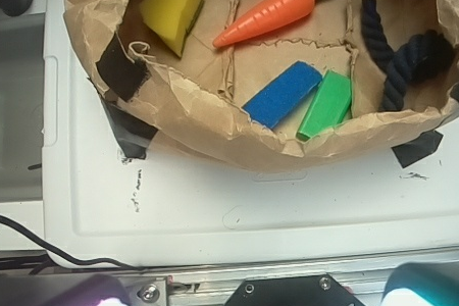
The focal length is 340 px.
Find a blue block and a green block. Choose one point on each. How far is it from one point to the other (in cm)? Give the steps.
Blue block: at (285, 93), depth ≈ 27.1 cm
Green block: at (332, 101), depth ≈ 27.3 cm
Difference in the image plane ≈ 3.9 cm
Depth difference = 27.3 − 27.1 = 0.2 cm
Straight-line distance = √(difference in the image plane² + depth difference²) = √(3.9² + 0.2²) = 3.9 cm
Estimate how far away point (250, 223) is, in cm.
27.8
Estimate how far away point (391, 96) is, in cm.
24.1
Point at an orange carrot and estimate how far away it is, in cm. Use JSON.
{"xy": [289, 4], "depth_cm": 27.0}
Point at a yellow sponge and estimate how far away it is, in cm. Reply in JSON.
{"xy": [171, 9], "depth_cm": 26.4}
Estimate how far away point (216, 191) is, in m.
0.281
